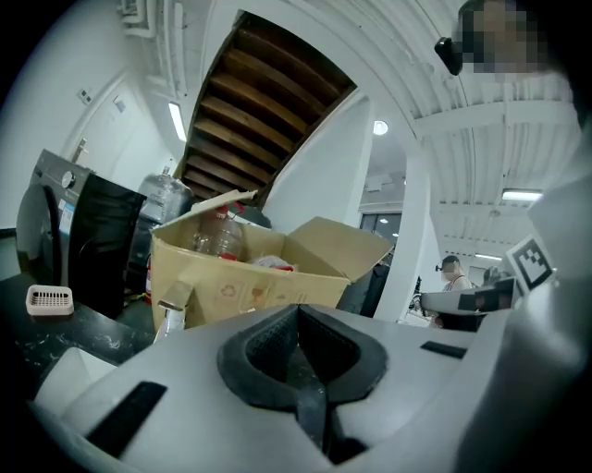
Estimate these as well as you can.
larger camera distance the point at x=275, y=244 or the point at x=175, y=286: point at x=275, y=244
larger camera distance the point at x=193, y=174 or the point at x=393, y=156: point at x=393, y=156
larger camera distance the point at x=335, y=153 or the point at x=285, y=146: point at x=285, y=146
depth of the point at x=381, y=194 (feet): 19.4
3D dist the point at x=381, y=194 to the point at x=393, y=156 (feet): 6.7
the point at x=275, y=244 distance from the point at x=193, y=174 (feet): 6.2
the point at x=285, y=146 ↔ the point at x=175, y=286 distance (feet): 5.6
